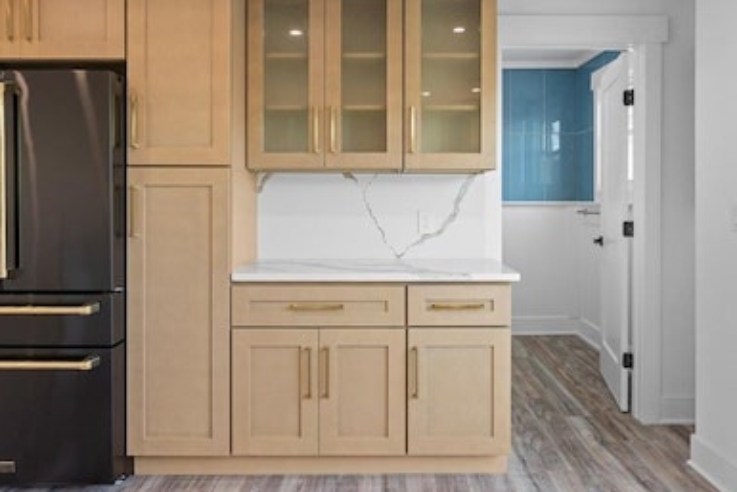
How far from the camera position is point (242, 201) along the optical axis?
358 cm

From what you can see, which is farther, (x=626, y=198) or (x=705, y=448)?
(x=626, y=198)

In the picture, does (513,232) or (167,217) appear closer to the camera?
(167,217)

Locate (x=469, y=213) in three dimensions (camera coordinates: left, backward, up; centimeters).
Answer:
(-54, -398, 17)

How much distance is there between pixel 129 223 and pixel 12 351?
2.25 feet

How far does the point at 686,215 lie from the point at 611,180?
0.71m

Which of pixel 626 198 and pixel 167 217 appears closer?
pixel 167 217

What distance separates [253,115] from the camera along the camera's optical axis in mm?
3590

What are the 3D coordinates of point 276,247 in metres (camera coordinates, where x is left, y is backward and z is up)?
(0.47, -4.00, -0.01)

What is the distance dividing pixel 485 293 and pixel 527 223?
3184 millimetres

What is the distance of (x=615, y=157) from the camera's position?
4.56 metres

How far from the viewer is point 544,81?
20.7 feet

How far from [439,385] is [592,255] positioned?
10.2ft

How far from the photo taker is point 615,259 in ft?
14.9

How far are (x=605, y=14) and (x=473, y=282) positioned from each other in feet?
5.79

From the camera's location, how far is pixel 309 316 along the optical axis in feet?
11.0

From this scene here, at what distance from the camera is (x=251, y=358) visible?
3362 mm

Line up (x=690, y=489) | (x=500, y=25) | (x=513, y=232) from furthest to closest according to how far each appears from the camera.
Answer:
(x=513, y=232)
(x=500, y=25)
(x=690, y=489)

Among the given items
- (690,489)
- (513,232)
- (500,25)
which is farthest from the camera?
(513,232)

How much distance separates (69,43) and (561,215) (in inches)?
168

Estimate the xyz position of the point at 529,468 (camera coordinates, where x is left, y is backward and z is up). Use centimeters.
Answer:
(-73, -343, -100)

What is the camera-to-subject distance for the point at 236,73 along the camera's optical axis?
3.42 meters

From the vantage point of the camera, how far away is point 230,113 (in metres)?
3.31
